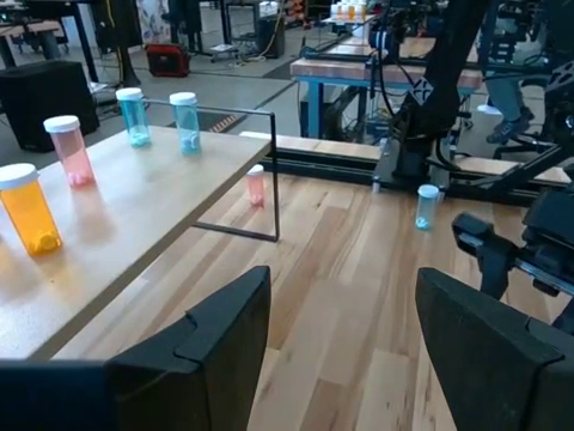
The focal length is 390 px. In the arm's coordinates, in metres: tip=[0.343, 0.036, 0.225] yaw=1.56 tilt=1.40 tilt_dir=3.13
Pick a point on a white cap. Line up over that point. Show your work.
White cap: pixel (8, 177)
Spot straight below the gripper: below the image
Gap right in the image ≈ -0.207 m
Gap up in the image ≈ 0.139 m
Image right, in the arm's axes = (cos(yaw), sin(yaw)) = (cos(1.56), sin(1.56)) = (0.011, 1.000)
Image up, in the arm's axes = (-sin(yaw), cos(yaw)) = (-1.000, 0.011)
Move = gap right × image right + gap up × image up = -0.207 × (0.011, 1.000) + 0.139 × (-1.000, 0.011) = (-0.141, -0.205) m
New position = tip + move = (0.343, 0.036) + (-0.141, -0.205) = (0.202, -0.169) m
Length of the move = √((-0.141)² + (-0.205)²) = 0.249 m
Lined up to begin with (within 0.02 m)? 0.249 ≥ 0.02, so no
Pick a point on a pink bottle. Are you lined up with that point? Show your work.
Pink bottle: pixel (62, 126)
Spot straight below the gripper: below the image
Gap right in the image ≈ -0.231 m
Gap up in the image ≈ 0.244 m
Image right, in the arm's axes = (cos(yaw), sin(yaw)) = (cos(1.56), sin(1.56)) = (0.011, 1.000)
Image up, in the arm's axes = (-sin(yaw), cos(yaw)) = (-1.000, 0.011)
Move = gap right × image right + gap up × image up = -0.231 × (0.011, 1.000) + 0.244 × (-1.000, 0.011) = (-0.247, -0.228) m
New position = tip + move = (0.343, 0.036) + (-0.247, -0.228) = (0.096, -0.192) m
Length of the move = √((-0.247)² + (-0.228)²) = 0.336 m
Lined up (within 0.02 m)? 0.336 ≥ 0.02, so no
